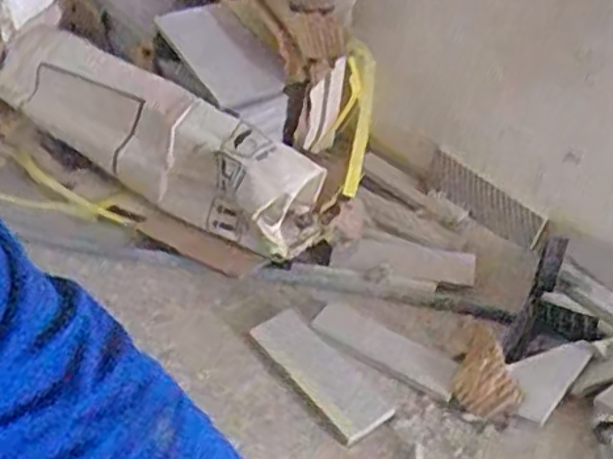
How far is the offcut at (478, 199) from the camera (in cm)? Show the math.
Edges: (428, 164), (539, 238)
Actual size ≈ 15.3 cm
Size in the image = √((539 - 428)² + (238 - 164)²) = 133 px
Focal length ≈ 770 px
Distance from the camera = focal length × actual size / size in the image = 770 × 15.3 / 133 = 88.6 cm
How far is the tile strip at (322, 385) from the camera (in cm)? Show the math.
Edges: (271, 316), (373, 429)
Actual size ≈ 13.5 cm
Size in the image = √((373 - 271)² + (429 - 316)²) = 152 px
Distance from the camera = focal length × actual size / size in the image = 770 × 13.5 / 152 = 68.4 cm
